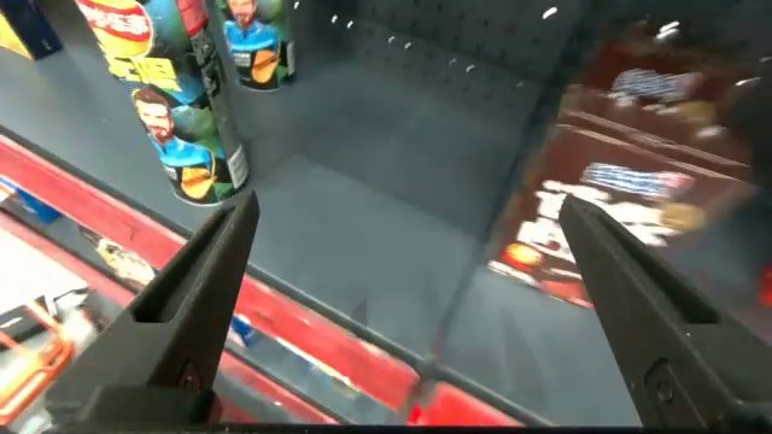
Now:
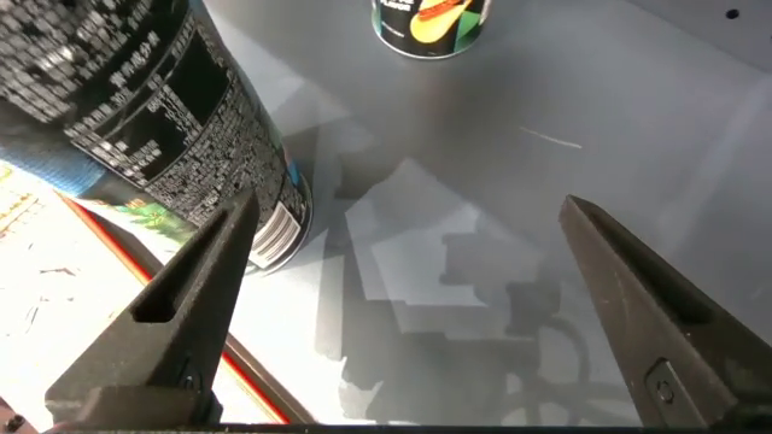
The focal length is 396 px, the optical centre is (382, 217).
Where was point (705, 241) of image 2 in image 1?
[419, 136]
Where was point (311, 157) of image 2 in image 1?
hidden
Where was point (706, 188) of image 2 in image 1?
[420, 116]
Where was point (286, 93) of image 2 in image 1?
hidden
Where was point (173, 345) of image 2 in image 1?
on the gripper
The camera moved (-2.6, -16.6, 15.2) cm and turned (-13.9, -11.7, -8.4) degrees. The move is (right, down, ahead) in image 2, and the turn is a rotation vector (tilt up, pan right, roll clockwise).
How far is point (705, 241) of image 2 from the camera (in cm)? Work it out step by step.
In image 1: (419, 136)
Lens distortion: small
Without the rotation = (419, 136) rotated by (13.9, 11.7, 8.4) degrees = (531, 36)
Shift in y = 36 - 241 = -205 px
Pixels from centre = 36 - 217 = -181 px
Depth = (focal length · move down - pixels from centre · move ahead) / shift = (396 · (-16.6) - (-181) · 15.2) / (-205) = (-6573.6 - (-2751.2)) / (-205) = -3822.4 / (-205) = 18.6 cm
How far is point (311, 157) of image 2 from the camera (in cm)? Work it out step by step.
In image 1: hidden, so can't triangulate
Depth ≈ 21.2 cm
